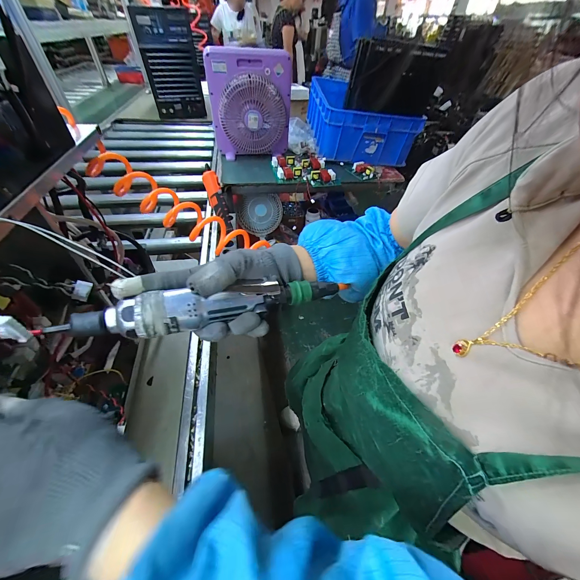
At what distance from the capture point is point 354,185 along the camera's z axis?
1.01 meters

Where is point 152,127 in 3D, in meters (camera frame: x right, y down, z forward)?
(-0.735, -0.873, 1.333)

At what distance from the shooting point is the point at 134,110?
1.53 meters

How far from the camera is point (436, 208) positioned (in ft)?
0.77

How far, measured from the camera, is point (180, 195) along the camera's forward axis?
2.999 feet

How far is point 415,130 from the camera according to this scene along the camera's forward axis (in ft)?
3.35

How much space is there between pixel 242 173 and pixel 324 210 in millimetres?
617

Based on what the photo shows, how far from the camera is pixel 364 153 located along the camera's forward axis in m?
1.07

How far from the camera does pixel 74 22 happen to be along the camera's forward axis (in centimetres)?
117.9

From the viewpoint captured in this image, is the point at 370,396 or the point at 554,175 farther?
the point at 370,396

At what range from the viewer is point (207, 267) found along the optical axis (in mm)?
214

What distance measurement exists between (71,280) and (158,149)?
3.680 feet

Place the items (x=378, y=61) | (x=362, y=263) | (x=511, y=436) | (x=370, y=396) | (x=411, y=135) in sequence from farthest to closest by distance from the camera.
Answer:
(x=411, y=135) > (x=378, y=61) > (x=362, y=263) > (x=370, y=396) > (x=511, y=436)

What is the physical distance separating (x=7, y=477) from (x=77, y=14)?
6.570 ft

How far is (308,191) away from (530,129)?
34.77 inches

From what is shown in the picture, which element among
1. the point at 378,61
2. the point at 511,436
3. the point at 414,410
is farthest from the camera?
the point at 378,61

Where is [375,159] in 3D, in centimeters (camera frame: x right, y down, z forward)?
(37.5, -57.2, 108.8)

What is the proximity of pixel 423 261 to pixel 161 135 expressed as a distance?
5.013ft

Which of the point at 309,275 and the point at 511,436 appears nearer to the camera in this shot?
the point at 511,436

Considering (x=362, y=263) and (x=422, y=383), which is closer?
(x=422, y=383)

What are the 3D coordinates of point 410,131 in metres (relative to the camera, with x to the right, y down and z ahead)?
(0.495, -0.648, 1.018)

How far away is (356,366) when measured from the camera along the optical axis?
0.918ft

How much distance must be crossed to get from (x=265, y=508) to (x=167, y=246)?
35.54 inches
